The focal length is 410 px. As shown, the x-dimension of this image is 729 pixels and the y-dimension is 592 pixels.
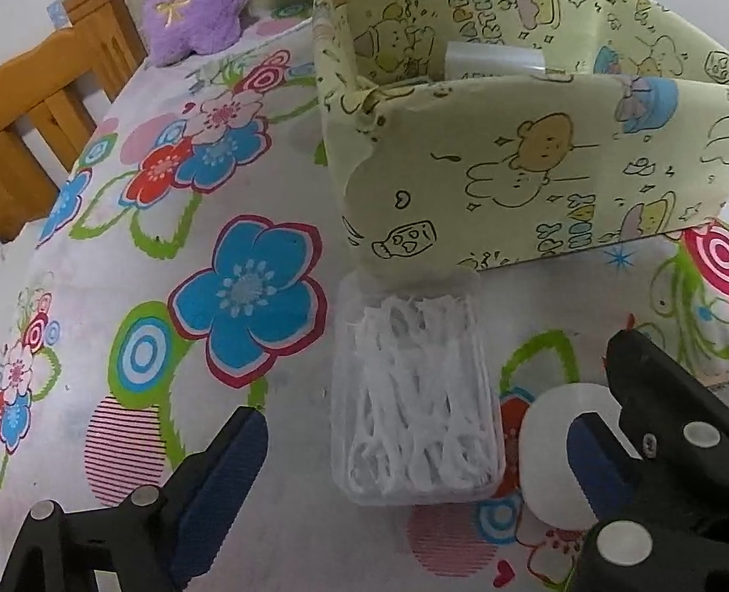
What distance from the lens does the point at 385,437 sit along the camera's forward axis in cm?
14.0

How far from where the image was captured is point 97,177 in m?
0.287

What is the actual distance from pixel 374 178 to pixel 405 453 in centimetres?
9.1

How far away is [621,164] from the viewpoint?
121 mm

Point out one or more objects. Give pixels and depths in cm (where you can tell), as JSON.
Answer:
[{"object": "yellow cartoon-print storage box", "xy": [531, 166], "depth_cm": 11.8}, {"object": "wooden chair", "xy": [13, 115]}, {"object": "white round case", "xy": [556, 452], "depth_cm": 12.2}]

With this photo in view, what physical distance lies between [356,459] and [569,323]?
0.349ft

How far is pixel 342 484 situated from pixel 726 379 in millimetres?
179

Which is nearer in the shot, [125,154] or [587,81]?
[587,81]

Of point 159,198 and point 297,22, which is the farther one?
point 297,22

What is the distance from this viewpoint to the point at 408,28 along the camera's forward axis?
204 mm

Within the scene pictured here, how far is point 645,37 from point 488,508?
0.867ft

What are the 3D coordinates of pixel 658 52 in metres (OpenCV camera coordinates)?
(0.162, -0.143, 0.156)

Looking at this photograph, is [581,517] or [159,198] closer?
[581,517]

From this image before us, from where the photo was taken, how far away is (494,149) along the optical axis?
11.0cm

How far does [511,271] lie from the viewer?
0.585 feet

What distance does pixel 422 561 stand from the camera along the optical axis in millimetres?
125

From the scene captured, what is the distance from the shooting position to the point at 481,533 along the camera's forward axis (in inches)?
4.97

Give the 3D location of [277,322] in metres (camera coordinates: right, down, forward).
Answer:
(-0.040, 0.012, 0.185)
